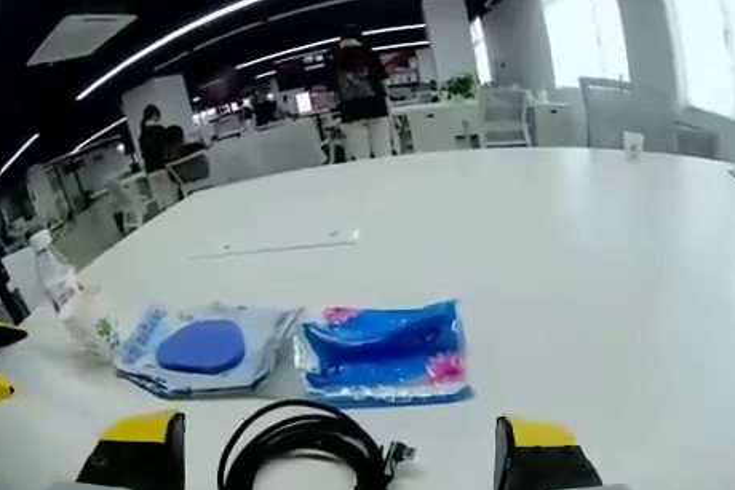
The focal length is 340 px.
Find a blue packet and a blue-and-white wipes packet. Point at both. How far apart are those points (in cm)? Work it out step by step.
Blue packet: at (361, 358), depth ~ 26.5 cm
Blue-and-white wipes packet: at (266, 329), depth ~ 32.6 cm
Difference across the image ~ 9.1 cm
Depth difference = 32.6 - 26.5 = 6.1 cm
Distance = sqrt(difference across the image**2 + depth difference**2) = sqrt(9.1**2 + 6.1**2) = 11.0 cm
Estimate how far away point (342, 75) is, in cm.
235.5
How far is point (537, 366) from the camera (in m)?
0.23
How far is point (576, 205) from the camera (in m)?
0.46
